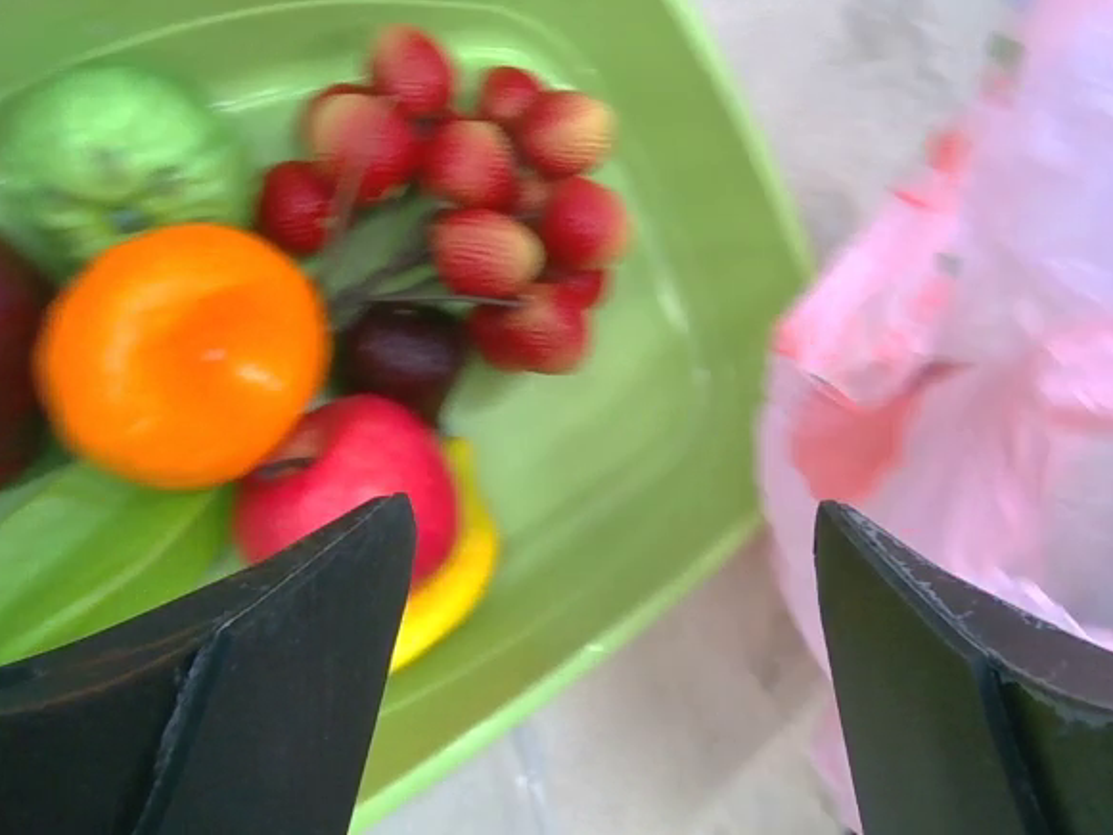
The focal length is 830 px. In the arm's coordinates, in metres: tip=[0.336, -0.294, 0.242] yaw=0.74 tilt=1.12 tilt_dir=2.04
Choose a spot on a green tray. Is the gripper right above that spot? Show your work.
Green tray: at (238, 0)
Spot straight below the gripper: (367, 537)
Gap right in the picture ≈ -0.069 m
Gap up in the picture ≈ 0.189 m
Picture right, in the arm's axes = (cos(yaw), sin(yaw)) = (cos(0.74), sin(0.74)) = (0.738, 0.674)
Picture up, in the arm's axes = (-sin(yaw), cos(yaw)) = (-0.674, 0.738)
Move = gap right × picture right + gap up × picture up = -0.069 × (0.738, 0.674) + 0.189 × (-0.674, 0.738) = (-0.178, 0.093) m
Target = tip + move = (0.336, -0.294) + (-0.178, 0.093) = (0.158, -0.201) m
Distance to move = √((-0.178)² + 0.093²) = 0.201 m
Lined up (within 0.02 m)? 0.201 ≥ 0.02, so no
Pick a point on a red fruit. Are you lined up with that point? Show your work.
Red fruit: at (481, 242)
Spot straight below the gripper: (367, 537)
Gap right in the picture ≈ 0.020 m
Gap up in the picture ≈ 0.108 m
Picture right, in the arm's axes = (cos(yaw), sin(yaw)) = (cos(0.74), sin(0.74)) = (0.738, 0.674)
Picture up, in the arm's axes = (-sin(yaw), cos(yaw)) = (-0.674, 0.738)
Move = gap right × picture right + gap up × picture up = 0.020 × (0.738, 0.674) + 0.108 × (-0.674, 0.738) = (-0.058, 0.093) m
Target = tip + move = (0.336, -0.294) + (-0.058, 0.093) = (0.278, -0.201) m
Distance to move = √((-0.058)² + 0.093²) = 0.110 m
Lined up (within 0.02 m)? 0.110 ≥ 0.02, so no
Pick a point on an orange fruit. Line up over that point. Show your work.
Orange fruit: at (182, 355)
Spot straight below the gripper: (367, 537)
Gap right in the picture ≈ -0.072 m
Gap up in the picture ≈ 0.050 m
Picture right, in the arm's axes = (cos(yaw), sin(yaw)) = (cos(0.74), sin(0.74)) = (0.738, 0.674)
Picture up, in the arm's axes = (-sin(yaw), cos(yaw)) = (-0.674, 0.738)
Move = gap right × picture right + gap up × picture up = -0.072 × (0.738, 0.674) + 0.050 × (-0.674, 0.738) = (-0.087, -0.012) m
Target = tip + move = (0.336, -0.294) + (-0.087, -0.012) = (0.249, -0.306) m
Distance to move = √((-0.087)² + (-0.012)²) = 0.088 m
Lined up to begin with (within 0.02 m)? 0.088 ≥ 0.02, so no
